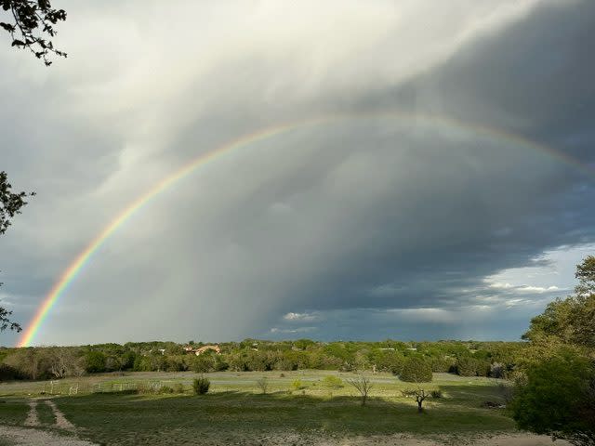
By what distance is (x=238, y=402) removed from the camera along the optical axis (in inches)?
2096

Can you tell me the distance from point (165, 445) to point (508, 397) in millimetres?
37736

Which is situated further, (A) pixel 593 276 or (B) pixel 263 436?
(A) pixel 593 276

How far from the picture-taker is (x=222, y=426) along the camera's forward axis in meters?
36.2

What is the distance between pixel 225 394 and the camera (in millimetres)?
62875

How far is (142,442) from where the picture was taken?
29125 millimetres

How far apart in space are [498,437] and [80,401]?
47.8 m

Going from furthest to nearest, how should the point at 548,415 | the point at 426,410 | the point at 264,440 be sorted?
the point at 426,410, the point at 264,440, the point at 548,415

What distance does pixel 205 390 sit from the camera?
6391cm

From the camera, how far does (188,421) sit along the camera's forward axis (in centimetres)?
3888

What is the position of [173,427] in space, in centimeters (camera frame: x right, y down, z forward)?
(-1018, 1682, 3534)

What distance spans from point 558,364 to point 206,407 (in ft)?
123

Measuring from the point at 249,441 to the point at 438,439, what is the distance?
1351cm

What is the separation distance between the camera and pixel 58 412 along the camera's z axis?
143 ft

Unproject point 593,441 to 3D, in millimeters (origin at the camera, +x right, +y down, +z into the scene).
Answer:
(14926, 11037, 21719)

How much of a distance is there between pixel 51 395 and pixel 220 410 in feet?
108

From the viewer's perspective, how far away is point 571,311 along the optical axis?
145 feet

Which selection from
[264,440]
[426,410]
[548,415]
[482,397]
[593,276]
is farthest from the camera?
[482,397]

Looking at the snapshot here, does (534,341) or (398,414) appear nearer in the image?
(398,414)

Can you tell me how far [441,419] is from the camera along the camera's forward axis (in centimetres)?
4038

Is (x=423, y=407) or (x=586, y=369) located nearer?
(x=586, y=369)

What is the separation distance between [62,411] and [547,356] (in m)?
46.9

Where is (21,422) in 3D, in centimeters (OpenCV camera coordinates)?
(-2383, 1724, 3725)
